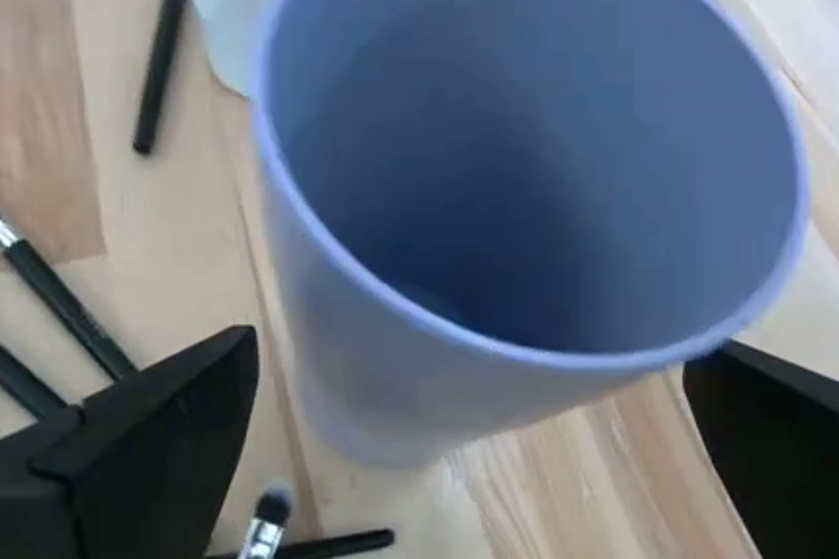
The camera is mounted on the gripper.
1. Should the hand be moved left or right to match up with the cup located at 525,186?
Should be right.
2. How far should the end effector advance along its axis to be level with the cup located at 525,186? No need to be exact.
4 cm along the approach axis.
